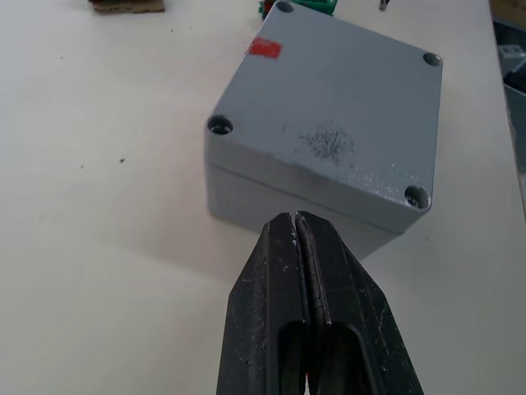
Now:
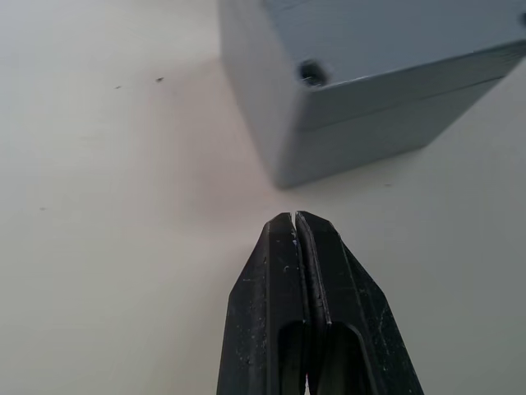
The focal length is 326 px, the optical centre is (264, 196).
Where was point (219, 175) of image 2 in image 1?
[168, 248]
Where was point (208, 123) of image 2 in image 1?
[163, 199]
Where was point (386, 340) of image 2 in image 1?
on the gripper
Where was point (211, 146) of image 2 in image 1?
[164, 221]
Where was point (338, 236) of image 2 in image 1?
on the gripper
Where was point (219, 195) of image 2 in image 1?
[166, 267]
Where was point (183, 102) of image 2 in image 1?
[143, 178]
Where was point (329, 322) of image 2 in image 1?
on the gripper
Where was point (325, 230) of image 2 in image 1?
on the gripper
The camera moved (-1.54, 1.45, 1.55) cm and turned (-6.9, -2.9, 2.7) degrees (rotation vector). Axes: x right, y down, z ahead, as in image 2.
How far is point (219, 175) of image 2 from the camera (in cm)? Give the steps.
Same point in image 1: (168, 248)
Lens distortion: small
Corrected for the turn = (168, 248) rotated by (6.9, 2.9, -2.7) degrees = (188, 212)
Shift in y = 212 - 175 = 37 px
Pixels from centre = 212 - 196 = 16 px
Depth = (focal length * move down - pixels from centre * move ahead) / shift = (326 * 1.45 - 16 * 1.55) / 37 = (472.7 - 24.8) / 37 = 447.9 / 37 = 12.1 cm
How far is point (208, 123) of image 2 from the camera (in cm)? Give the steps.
Same point in image 1: (163, 199)
Lens distortion: small
Corrected for the turn = (163, 199) rotated by (6.9, 2.9, -2.7) degrees = (180, 164)
Shift in y = 164 - 123 = 41 px
Pixels from centre = 164 - 196 = -32 px
Depth = (focal length * move down - pixels from centre * move ahead) / shift = (326 * 1.45 - (-32) * 1.55) / 41 = (472.7 - (-49.6)) / 41 = 522.3 / 41 = 12.7 cm
